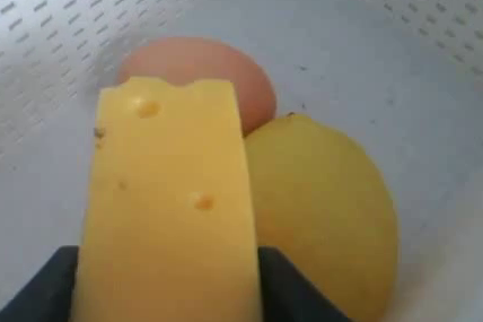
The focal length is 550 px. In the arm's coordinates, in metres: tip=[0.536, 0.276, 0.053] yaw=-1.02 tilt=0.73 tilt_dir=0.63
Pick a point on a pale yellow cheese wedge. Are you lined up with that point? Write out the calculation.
Pale yellow cheese wedge: at (168, 304)
Spot straight below the gripper: (172, 289)
Error right in the picture ≈ 0.000 m
Error up in the picture ≈ -0.004 m
Picture right, in the arm's axes = (cos(yaw), sin(yaw)) = (cos(-1.02), sin(-1.02)) = (0.523, -0.852)
Picture up, in the arm's axes = (-sin(yaw), cos(yaw)) = (0.852, 0.523)
Move = error right × picture right + error up × picture up = 0.000 × (0.523, -0.852) + (-0.004) × (0.852, 0.523) = (-0.003, -0.002) m
New position = tip + move = (0.536, 0.276) + (-0.003, -0.002) = (0.533, 0.274) m
Length of the move = √((-0.003)² + (-0.002)²) = 0.004 m
Lined up (within 0.02 m)? 0.004 < 0.02, so yes
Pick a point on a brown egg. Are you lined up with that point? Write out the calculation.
Brown egg: at (181, 61)
Spot straight below the gripper: (172, 289)
Error right in the picture ≈ 0.001 m
Error up in the picture ≈ 0.082 m
Picture right, in the arm's axes = (cos(yaw), sin(yaw)) = (cos(-1.02), sin(-1.02)) = (0.523, -0.852)
Picture up, in the arm's axes = (-sin(yaw), cos(yaw)) = (0.852, 0.523)
Move = error right × picture right + error up × picture up = 0.001 × (0.523, -0.852) + 0.082 × (0.852, 0.523) = (0.070, 0.042) m
New position = tip + move = (0.536, 0.276) + (0.070, 0.042) = (0.606, 0.318) m
Length of the move = √(0.070² + 0.042²) = 0.082 m
Lined up (within 0.02 m)? 0.082 ≥ 0.02, so no
